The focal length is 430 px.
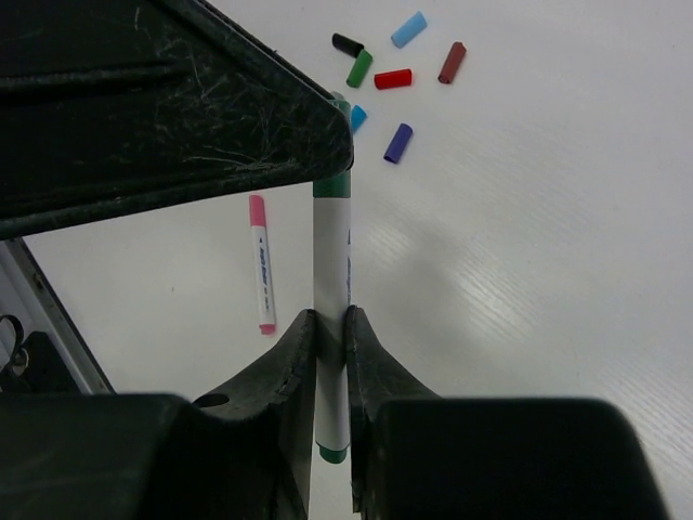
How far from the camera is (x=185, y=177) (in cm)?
8.4

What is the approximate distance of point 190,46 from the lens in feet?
0.25

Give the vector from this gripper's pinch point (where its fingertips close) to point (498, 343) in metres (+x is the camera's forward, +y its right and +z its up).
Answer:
(0.132, 0.104, -0.034)

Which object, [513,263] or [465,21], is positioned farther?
[465,21]

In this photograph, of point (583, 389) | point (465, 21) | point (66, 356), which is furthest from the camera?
point (66, 356)

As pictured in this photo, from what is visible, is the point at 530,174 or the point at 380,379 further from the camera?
the point at 530,174

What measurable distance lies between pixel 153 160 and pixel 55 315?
45.9cm

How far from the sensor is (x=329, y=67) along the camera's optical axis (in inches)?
15.18

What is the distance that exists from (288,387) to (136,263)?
0.39 metres

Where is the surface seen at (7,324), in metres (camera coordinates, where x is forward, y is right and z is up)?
(0.452, -0.365, -0.066)

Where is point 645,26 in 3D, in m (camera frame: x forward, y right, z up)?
(0.293, 0.206, 0.163)

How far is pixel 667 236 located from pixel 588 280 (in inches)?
2.05

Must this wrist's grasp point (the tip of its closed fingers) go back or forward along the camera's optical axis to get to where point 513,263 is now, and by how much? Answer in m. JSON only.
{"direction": "forward", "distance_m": 0.140}

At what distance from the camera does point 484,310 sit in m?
0.29

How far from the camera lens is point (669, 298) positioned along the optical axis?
0.25 metres

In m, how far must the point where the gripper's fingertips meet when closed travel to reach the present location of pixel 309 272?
0.20

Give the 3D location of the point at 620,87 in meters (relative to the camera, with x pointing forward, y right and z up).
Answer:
(0.289, 0.187, 0.120)

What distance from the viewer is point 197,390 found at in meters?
0.36

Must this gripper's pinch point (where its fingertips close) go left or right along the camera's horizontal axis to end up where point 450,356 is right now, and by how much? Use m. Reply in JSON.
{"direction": "right", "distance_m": 0.075}

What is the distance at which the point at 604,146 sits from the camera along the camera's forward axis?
285mm

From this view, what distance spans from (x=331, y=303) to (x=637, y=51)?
0.30 meters

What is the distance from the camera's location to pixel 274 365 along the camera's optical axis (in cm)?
9.5

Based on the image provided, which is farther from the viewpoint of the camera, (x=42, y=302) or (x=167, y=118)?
(x=42, y=302)

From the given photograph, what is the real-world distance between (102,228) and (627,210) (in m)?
0.47

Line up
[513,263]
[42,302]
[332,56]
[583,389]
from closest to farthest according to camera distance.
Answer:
[583,389], [513,263], [332,56], [42,302]

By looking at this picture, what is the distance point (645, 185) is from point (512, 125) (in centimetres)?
9.6

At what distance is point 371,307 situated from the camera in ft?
1.04
